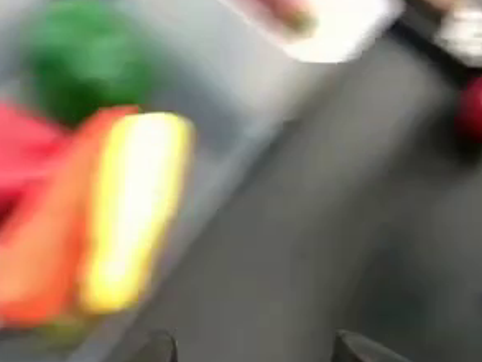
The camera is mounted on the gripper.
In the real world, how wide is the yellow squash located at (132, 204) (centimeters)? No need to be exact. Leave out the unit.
5
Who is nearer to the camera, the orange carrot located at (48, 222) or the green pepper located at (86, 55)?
orange carrot
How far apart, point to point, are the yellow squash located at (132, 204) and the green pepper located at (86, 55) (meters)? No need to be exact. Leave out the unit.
0.11
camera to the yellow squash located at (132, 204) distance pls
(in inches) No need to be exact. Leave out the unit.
11
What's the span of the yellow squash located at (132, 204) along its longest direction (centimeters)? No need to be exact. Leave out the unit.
12
